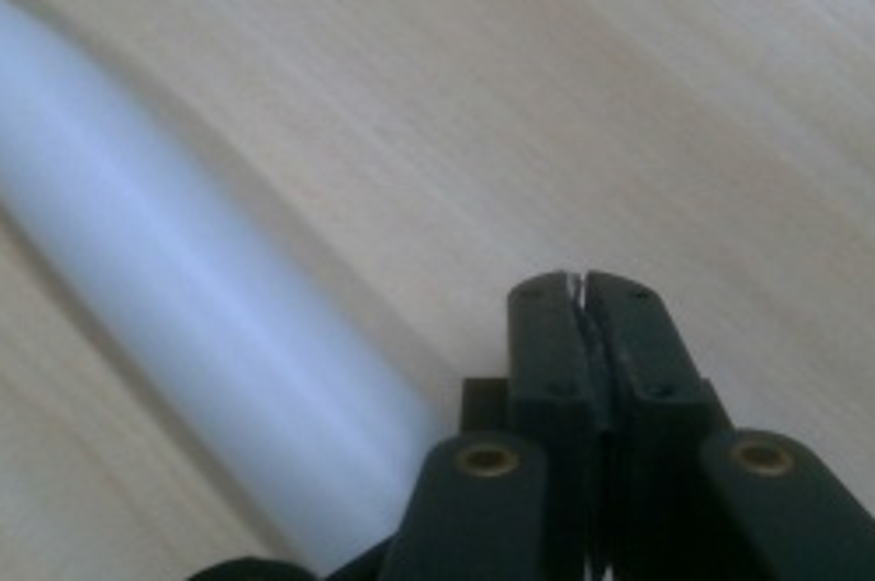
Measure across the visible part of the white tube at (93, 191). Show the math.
Physical size ≈ 2.7 cm
Opposite edges: (37, 242), (162, 130)
Size in pixels = sqrt((162 - 37)^2 + (242 - 130)^2) = 168 px
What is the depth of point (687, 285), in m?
0.132
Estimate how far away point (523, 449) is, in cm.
7.4
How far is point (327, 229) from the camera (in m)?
0.129
